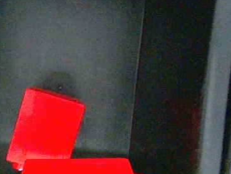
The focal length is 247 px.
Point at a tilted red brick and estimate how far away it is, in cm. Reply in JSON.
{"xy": [46, 124], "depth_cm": 12.5}
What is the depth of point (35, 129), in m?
0.125
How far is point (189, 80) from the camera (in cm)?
9.9
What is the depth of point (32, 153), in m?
0.125
